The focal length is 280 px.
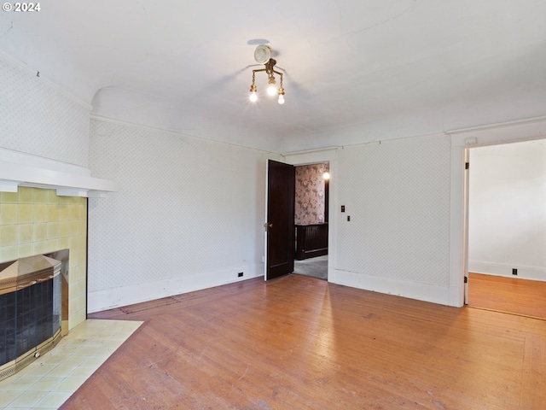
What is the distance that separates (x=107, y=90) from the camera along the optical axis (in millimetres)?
3180

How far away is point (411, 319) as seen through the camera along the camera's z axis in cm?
323

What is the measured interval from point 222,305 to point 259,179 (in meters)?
2.45

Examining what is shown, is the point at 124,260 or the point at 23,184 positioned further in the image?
the point at 124,260

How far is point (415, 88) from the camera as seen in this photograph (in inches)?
122

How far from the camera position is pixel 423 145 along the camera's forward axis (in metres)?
3.93

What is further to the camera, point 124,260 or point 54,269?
point 124,260

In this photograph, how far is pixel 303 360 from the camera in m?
2.35

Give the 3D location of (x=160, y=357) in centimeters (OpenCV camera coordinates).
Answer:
(-96, 130, 237)

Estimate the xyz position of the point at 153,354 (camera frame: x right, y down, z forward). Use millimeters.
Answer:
(-1035, 1303, 2408)

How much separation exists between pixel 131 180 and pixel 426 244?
4105 mm

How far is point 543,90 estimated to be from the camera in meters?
3.06

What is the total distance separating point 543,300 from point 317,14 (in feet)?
15.8

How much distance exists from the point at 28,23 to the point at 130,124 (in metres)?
1.61

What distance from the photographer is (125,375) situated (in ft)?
6.93

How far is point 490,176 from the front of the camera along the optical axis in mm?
5426

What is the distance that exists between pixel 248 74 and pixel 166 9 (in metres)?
1.04

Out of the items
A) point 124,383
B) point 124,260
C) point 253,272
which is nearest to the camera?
point 124,383

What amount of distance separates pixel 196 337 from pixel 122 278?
145cm

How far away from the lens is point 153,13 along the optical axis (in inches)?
74.7

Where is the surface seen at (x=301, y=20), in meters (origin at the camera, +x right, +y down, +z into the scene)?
(0.20, -1.30, 1.96)

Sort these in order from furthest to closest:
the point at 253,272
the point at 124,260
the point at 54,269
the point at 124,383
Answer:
the point at 253,272 → the point at 124,260 → the point at 54,269 → the point at 124,383

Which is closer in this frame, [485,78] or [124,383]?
[124,383]
